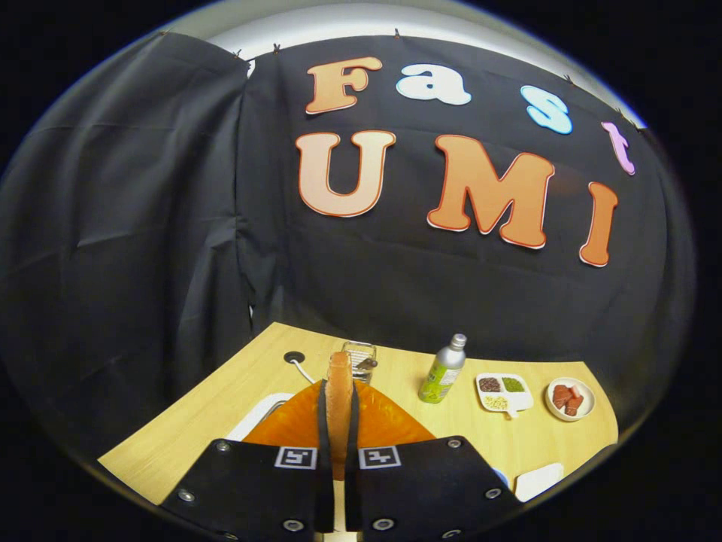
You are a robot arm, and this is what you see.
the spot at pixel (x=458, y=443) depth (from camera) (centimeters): 6
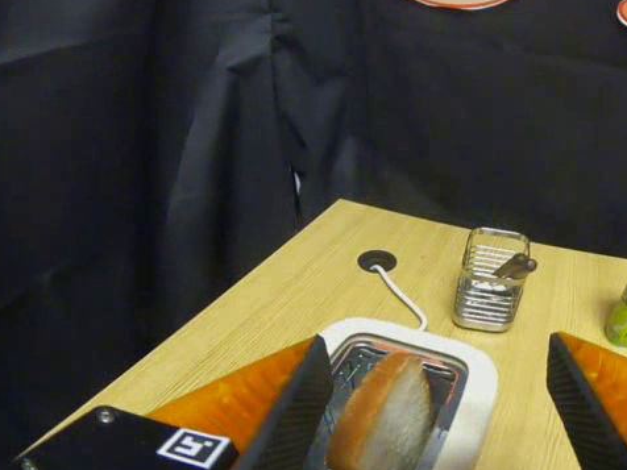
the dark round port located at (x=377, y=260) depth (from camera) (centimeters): 58
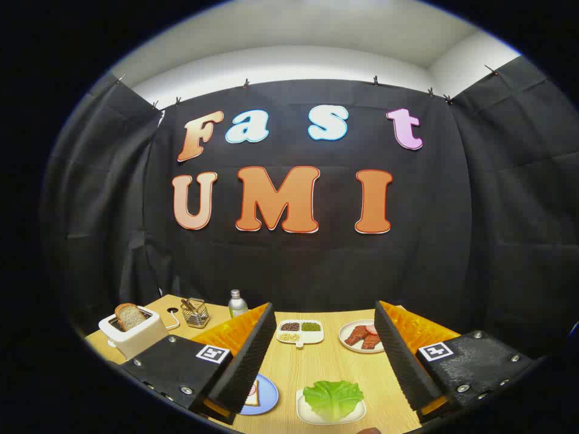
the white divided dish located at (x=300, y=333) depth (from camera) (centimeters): 55
